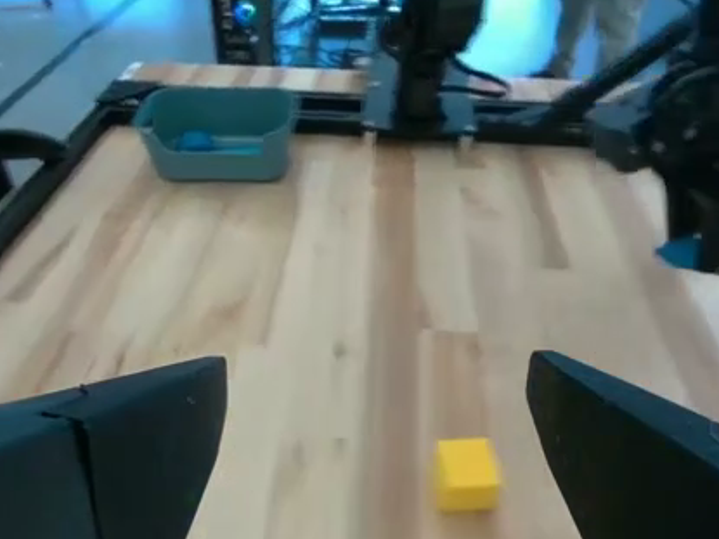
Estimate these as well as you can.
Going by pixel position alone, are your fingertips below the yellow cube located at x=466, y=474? No.
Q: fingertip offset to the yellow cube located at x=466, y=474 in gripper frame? Head 6.7cm right, 14.8cm down and 15.6cm forward.
